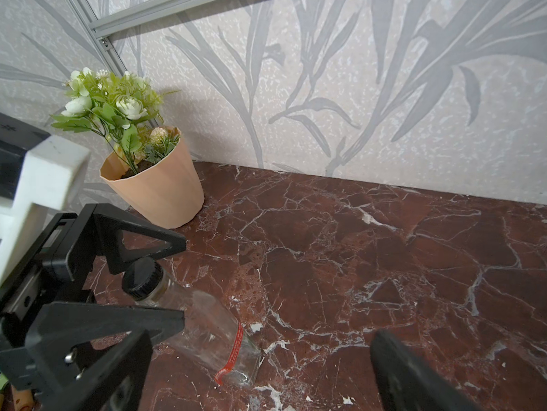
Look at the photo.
1. depth from camera for the spot at (476, 219)
(Unit: m) Just the number.
0.440
2. From the camera's point of view, is the spot at (454, 378) or the spot at (443, 112) farther away?
spot at (443, 112)
3. The spot at (98, 150) is further than the spot at (318, 272) by how much, in m? Just the number.
0.219
4. In this picture, how far from the camera is the spot at (462, 351), in m? Just the number.
0.323
5. What distance separates the spot at (290, 55) from the camera, in m? Just the number.
0.460
